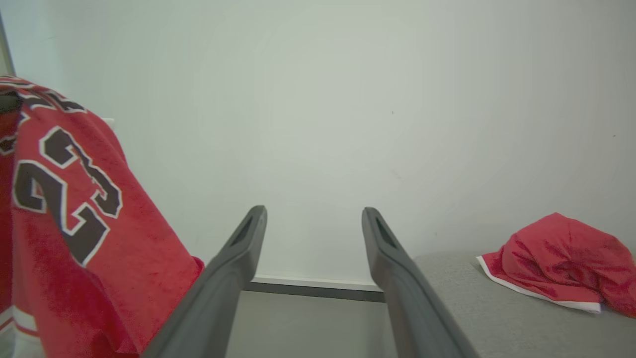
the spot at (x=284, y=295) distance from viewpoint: 0.79 metres
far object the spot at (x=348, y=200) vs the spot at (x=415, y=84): the spot at (x=348, y=200)
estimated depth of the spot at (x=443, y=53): 0.57 metres
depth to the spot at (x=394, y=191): 0.67 metres
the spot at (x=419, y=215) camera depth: 0.68 metres
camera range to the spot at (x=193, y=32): 0.62 metres
